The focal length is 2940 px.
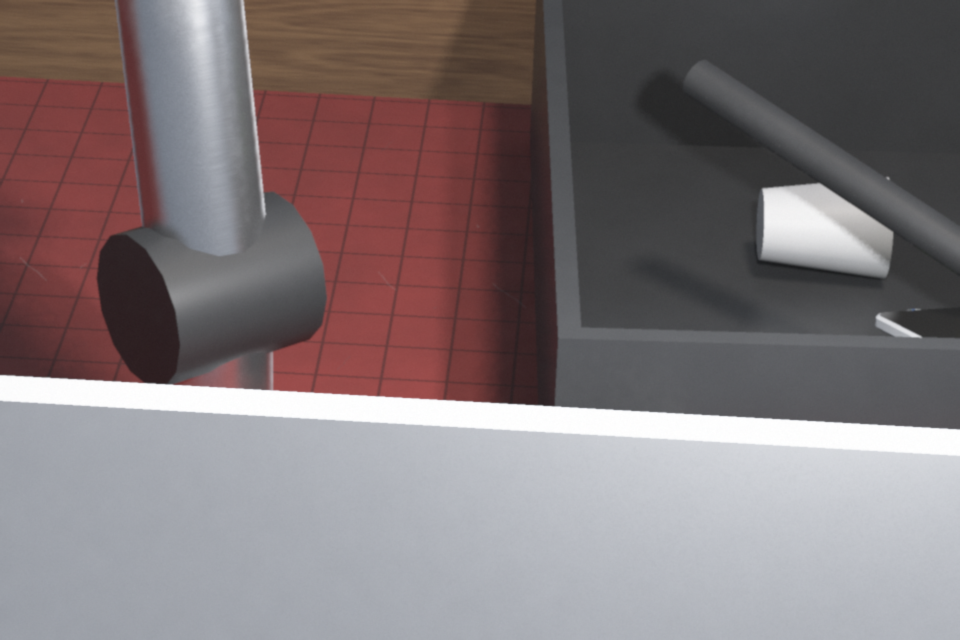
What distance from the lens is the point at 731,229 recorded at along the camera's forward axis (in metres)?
2.011

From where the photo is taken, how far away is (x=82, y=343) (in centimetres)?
185.1

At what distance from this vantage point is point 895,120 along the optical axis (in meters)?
2.116

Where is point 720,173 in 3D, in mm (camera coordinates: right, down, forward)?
(171, -104, 2087)

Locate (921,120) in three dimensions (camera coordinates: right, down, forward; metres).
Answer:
(0.318, -0.144, 2.116)

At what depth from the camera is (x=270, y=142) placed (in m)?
2.115

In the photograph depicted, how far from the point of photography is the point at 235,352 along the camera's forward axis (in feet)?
5.221

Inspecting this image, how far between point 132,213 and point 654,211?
35.9cm

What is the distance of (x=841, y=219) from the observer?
191.6cm

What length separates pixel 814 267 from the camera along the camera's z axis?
194.1cm

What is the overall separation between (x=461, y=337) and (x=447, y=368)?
4.1 centimetres

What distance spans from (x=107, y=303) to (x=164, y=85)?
0.469 ft

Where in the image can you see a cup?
(820, 232)

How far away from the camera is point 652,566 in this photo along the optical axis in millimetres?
1261

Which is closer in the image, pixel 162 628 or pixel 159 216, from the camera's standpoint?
pixel 162 628

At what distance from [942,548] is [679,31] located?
88.9 cm

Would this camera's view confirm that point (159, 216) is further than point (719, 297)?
No

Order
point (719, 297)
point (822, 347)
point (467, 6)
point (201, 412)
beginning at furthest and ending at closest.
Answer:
point (467, 6)
point (719, 297)
point (822, 347)
point (201, 412)
